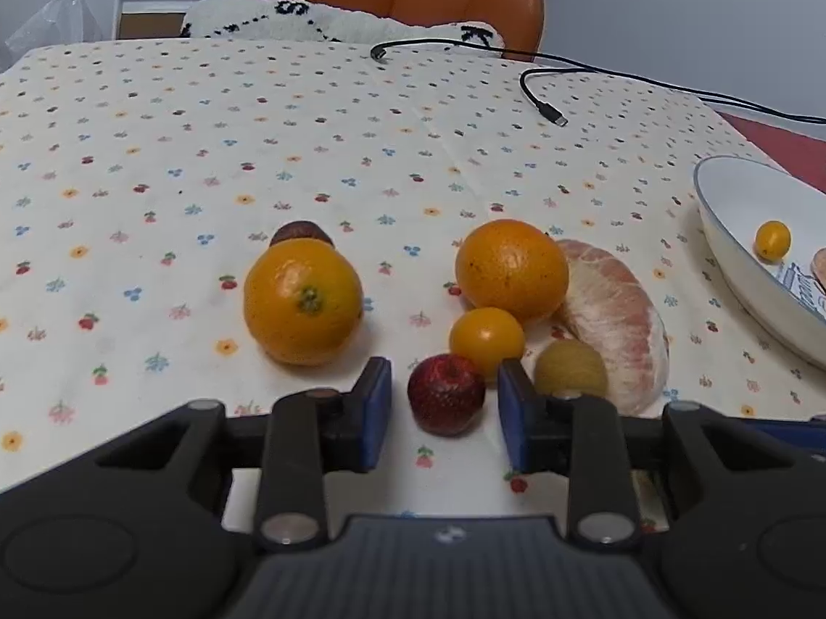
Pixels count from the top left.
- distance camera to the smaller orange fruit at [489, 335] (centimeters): 17.2
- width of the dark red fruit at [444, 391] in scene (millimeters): 23
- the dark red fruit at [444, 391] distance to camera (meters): 0.155
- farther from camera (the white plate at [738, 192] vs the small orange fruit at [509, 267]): white plate
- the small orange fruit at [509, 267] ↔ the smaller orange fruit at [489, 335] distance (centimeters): 2.7
